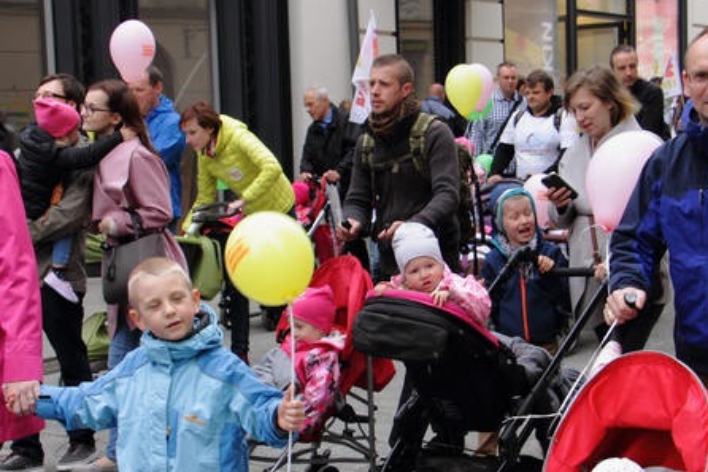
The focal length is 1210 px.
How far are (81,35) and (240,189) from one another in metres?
5.40

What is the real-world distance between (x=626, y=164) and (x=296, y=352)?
1625 mm

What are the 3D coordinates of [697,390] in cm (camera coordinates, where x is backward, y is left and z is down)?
(-343, -98, 44)

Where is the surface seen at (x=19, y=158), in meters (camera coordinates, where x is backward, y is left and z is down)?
(-6.47, 1.77, -0.41)

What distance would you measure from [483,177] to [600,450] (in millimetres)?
7274

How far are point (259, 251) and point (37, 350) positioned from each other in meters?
0.76

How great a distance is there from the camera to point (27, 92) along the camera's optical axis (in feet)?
42.1

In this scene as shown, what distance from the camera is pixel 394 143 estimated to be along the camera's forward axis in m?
6.26

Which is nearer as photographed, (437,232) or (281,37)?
(437,232)

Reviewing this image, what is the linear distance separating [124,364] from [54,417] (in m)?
0.26

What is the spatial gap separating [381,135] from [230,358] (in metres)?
2.84

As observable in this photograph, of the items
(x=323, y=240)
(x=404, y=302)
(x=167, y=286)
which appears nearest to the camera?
(x=167, y=286)

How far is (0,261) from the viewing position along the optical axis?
3.88 metres

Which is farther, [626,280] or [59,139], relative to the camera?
[59,139]

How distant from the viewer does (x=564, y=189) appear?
5949mm

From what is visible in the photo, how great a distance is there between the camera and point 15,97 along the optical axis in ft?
41.7

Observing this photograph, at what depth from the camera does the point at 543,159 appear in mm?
9584

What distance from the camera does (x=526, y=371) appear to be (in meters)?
4.86

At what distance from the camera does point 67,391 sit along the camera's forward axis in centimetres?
369

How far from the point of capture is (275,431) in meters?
3.38

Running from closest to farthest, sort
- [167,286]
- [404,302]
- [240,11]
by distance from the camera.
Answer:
1. [167,286]
2. [404,302]
3. [240,11]

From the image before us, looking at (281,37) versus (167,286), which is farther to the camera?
(281,37)

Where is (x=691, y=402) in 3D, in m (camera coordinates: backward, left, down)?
(-3.44, -0.96, 0.48)
